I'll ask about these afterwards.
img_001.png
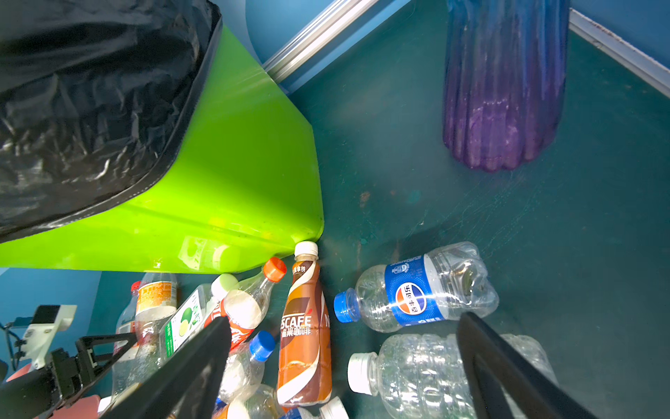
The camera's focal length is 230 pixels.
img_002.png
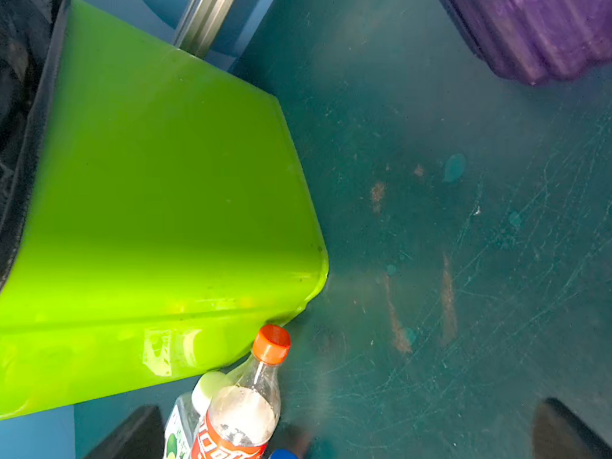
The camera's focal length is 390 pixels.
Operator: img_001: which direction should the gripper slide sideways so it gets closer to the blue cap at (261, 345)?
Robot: Left
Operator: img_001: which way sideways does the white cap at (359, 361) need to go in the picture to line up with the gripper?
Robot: Left
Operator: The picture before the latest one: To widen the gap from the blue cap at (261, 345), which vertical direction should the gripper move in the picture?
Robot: Up
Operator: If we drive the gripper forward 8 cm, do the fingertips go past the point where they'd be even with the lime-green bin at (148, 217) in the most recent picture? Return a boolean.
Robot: False
